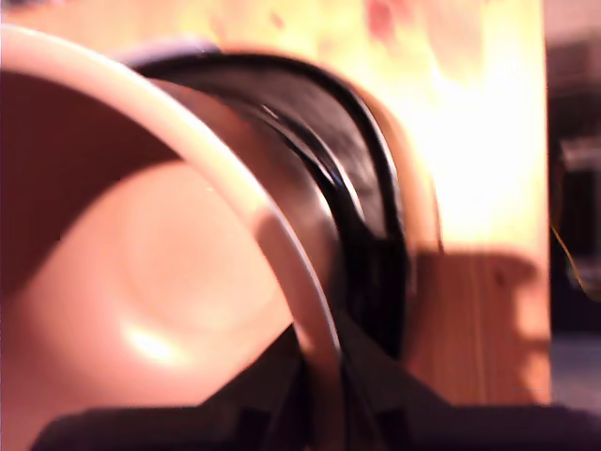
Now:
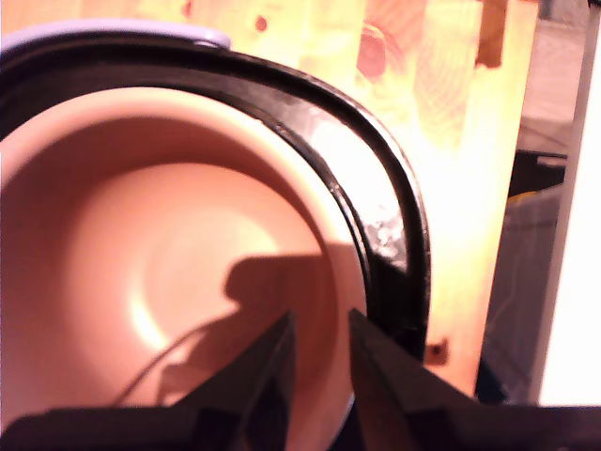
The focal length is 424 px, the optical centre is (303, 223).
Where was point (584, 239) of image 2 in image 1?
out of view
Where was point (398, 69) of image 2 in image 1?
[408, 25]
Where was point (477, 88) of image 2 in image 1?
[491, 19]
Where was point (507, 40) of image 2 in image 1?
out of view
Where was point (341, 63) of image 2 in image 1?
[355, 36]
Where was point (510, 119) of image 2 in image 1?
[532, 39]
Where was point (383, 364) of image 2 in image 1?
on the gripper
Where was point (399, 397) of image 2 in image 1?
on the gripper
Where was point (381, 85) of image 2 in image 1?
[395, 43]
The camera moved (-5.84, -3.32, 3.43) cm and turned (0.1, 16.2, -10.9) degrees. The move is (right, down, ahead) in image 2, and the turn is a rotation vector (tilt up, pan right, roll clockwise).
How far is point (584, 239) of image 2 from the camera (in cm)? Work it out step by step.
Match in image 1: out of view, so can't triangulate
Depth ≈ 31.1 cm
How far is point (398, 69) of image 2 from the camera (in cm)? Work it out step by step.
Match in image 1: (408, 25)
Lens distortion: small
Without the rotation = (408, 25) rotated by (-0.1, -16.2, 10.9) degrees = (320, 45)
Parallax in x = 320 - 398 = -78 px
Pixels from centre = 320 - 303 = 17 px
Depth = (focal length * move right - pixels from centre * move ahead) / parallax = (424 * (-5.84) - 17 * 3.43) / (-78) = (-2476.16 - 58.31) / (-78) = -2534.47 / (-78) = 32.5 cm
